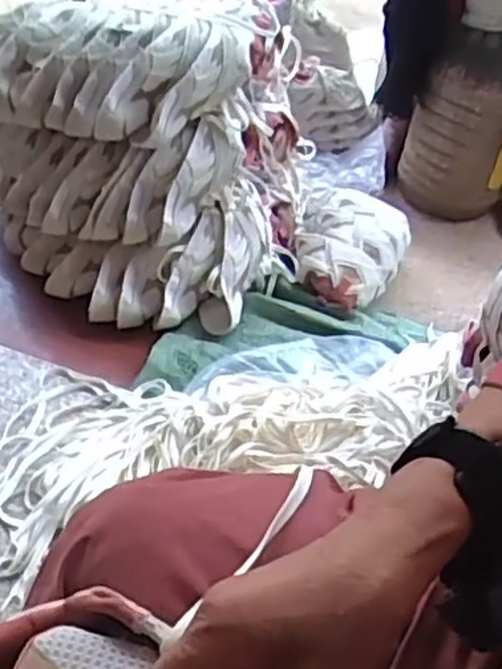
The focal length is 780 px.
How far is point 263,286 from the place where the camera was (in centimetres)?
117.3

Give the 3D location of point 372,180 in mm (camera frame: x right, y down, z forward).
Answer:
(234, -296, 1501)

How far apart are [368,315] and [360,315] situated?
0.055ft

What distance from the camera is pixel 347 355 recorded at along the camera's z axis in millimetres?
1089

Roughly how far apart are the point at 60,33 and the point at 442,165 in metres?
0.743

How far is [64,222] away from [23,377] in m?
0.222

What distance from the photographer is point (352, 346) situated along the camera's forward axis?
108.9 centimetres

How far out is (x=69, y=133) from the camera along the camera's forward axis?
107.7 centimetres

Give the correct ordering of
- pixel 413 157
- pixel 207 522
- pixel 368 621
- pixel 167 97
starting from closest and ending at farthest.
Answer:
pixel 368 621 → pixel 207 522 → pixel 167 97 → pixel 413 157

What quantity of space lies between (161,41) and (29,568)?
2.118 ft

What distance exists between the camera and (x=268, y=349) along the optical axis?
1078mm

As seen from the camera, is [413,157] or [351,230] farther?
[413,157]

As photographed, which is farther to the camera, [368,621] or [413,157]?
[413,157]

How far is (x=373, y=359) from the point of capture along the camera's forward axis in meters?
1.080

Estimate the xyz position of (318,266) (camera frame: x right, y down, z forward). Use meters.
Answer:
(0.098, -0.098, 1.134)

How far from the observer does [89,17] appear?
1031 millimetres

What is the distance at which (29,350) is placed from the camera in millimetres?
1138

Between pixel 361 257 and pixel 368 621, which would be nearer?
pixel 368 621

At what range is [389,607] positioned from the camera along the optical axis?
1.004 feet

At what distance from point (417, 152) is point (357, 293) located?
48.1 centimetres

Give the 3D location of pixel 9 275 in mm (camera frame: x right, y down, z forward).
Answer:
(-369, -90, 1219)

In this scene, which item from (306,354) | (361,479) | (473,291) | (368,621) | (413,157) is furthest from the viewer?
(413,157)

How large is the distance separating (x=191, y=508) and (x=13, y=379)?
2.224 feet
